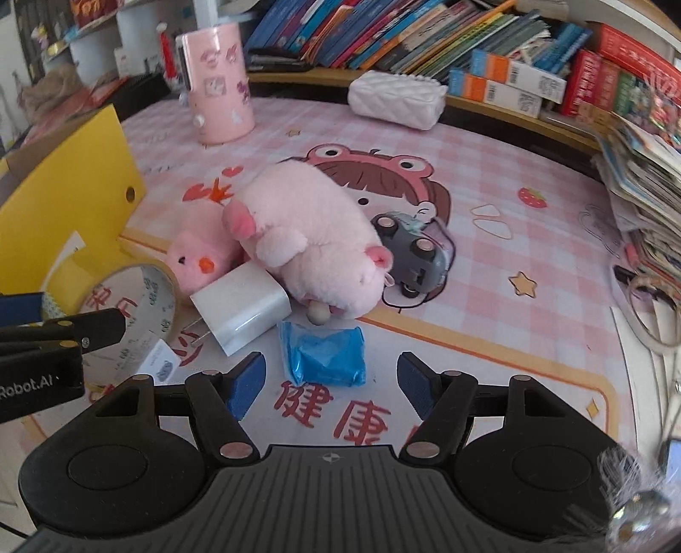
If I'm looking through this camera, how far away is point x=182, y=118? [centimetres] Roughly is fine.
47 cm
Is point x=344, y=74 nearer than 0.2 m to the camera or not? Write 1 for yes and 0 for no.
0
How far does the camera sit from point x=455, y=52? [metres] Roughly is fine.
0.37 m
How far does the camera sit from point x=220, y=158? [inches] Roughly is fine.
14 in
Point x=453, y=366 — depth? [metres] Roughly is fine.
0.18 m
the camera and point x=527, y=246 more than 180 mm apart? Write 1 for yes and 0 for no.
1
